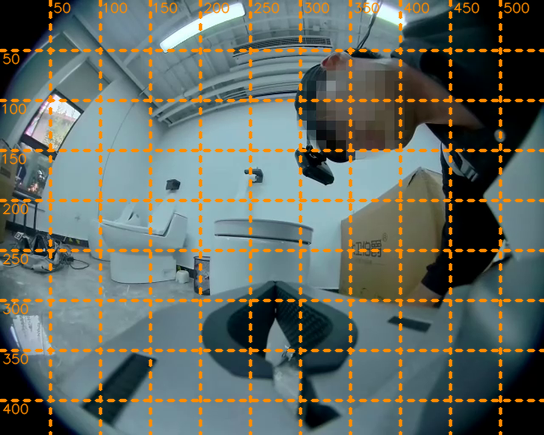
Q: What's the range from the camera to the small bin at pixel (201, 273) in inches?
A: 32.5 inches.
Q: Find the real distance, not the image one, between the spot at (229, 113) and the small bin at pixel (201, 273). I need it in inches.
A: 85.2 inches.
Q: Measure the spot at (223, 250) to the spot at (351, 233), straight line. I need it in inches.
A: 31.9 inches.
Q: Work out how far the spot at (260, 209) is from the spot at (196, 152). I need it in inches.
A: 50.6 inches.
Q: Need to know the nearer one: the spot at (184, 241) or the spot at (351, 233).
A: The spot at (351, 233).
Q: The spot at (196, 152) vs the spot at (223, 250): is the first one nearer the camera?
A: No.
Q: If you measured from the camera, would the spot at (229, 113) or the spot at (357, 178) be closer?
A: The spot at (357, 178).
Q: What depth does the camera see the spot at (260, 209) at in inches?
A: 45.8 inches.
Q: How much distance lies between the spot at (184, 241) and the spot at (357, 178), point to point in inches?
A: 74.2 inches.
